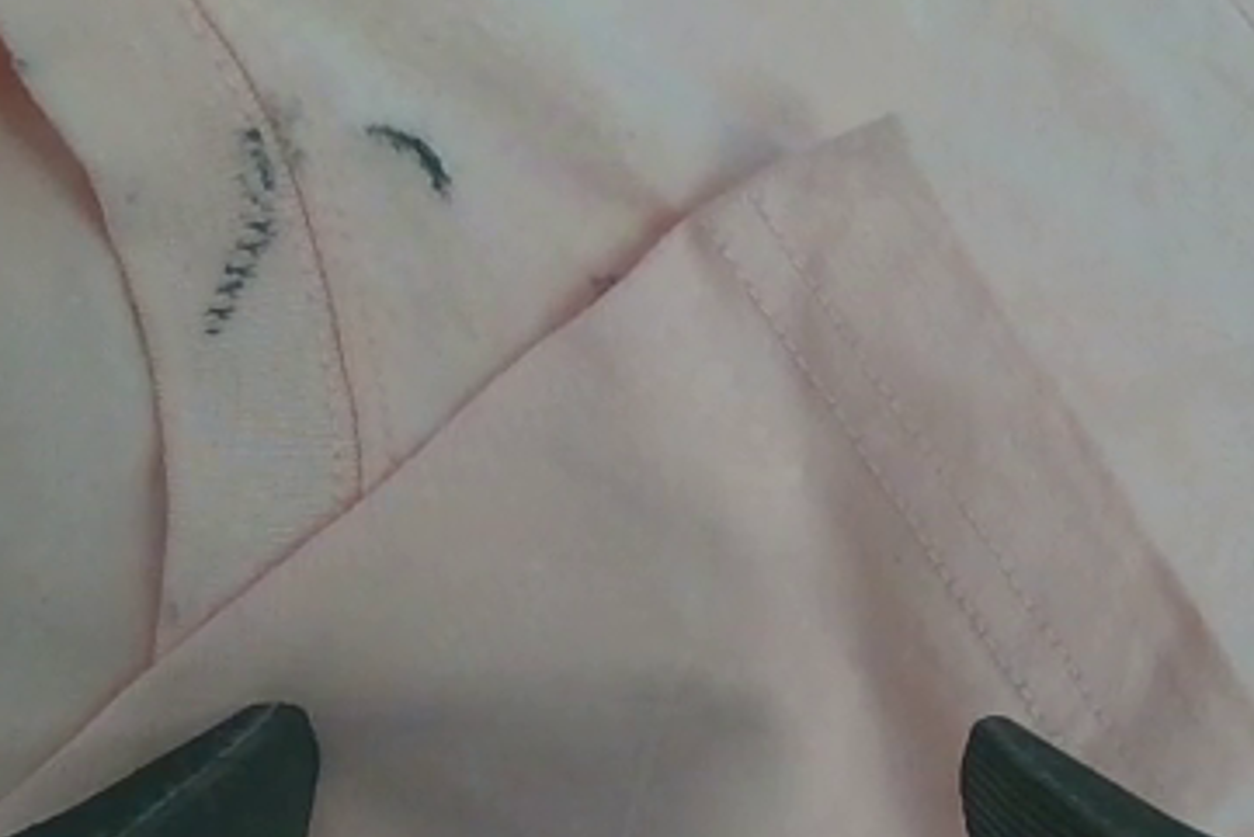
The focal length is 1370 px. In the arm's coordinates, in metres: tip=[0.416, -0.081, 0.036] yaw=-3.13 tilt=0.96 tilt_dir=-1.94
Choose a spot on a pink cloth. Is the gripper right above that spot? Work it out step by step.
Pink cloth: pixel (1214, 397)
Going straight down, the gripper lands at: (570, 733)
Error right in the picture ≈ 0.112 m
Error up in the picture ≈ 0.048 m
Picture right, in the arm's axes = (cos(yaw), sin(yaw)) = (cos(-3.13), sin(-3.13)) = (-1.000, -0.012)
Picture up, in the arm's axes = (-sin(yaw), cos(yaw)) = (0.012, -1.000)
Move = error right × picture right + error up × picture up = 0.112 × (-1.000, -0.012) + 0.048 × (0.012, -1.000) = (-0.111, -0.049) m
Target = tip + move = (0.416, -0.081) + (-0.111, -0.049) = (0.305, -0.130) m
Length of the move = √((-0.111)² + (-0.049)²) = 0.121 m
Lined up (within 0.02 m)? 0.121 ≥ 0.02, so no
